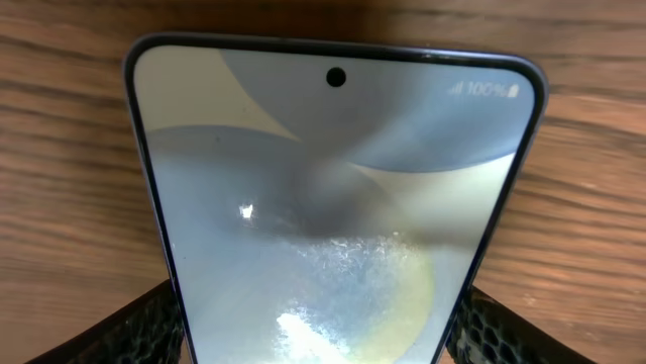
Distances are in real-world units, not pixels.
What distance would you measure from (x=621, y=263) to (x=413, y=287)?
0.07 m

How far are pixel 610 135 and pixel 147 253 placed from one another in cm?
12.5

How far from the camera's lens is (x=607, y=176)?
0.262ft

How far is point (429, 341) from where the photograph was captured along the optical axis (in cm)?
9.2

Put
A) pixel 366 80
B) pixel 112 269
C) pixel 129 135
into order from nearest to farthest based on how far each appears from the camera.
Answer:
pixel 366 80 < pixel 129 135 < pixel 112 269

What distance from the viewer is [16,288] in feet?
0.36

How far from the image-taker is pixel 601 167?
0.258ft

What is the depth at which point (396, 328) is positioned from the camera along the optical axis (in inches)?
3.49

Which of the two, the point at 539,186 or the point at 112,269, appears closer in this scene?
the point at 539,186

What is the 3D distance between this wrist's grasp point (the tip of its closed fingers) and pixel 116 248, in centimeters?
6.3

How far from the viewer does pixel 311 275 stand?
0.08 m

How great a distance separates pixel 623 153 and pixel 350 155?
0.07m

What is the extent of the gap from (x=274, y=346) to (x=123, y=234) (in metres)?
0.05

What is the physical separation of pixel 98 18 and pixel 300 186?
52 mm

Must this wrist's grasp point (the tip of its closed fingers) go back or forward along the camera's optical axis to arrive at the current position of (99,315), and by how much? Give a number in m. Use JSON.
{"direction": "forward", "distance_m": 0.021}

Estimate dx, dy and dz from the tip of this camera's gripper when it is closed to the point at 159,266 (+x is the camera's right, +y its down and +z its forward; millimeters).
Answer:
(-50, -8, 6)

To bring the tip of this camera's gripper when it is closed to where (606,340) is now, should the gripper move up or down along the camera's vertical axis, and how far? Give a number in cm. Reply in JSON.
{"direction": "down", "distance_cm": 2.1}

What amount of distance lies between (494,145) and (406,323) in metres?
0.05

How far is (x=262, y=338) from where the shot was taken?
3.60 inches

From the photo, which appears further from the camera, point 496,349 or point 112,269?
point 112,269

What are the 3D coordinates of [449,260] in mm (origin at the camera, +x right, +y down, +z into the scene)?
(29, 18, 76)

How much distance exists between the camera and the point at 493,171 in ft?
0.21

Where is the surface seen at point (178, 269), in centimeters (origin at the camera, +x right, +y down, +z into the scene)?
(-3.5, 2.1, 7.9)

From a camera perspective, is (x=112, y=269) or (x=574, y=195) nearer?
(x=574, y=195)

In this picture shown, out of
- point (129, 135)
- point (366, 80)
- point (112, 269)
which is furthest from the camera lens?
point (112, 269)

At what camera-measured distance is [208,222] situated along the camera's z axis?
0.235 ft

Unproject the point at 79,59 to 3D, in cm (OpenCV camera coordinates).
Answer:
(-5.2, -2.6, 6.9)
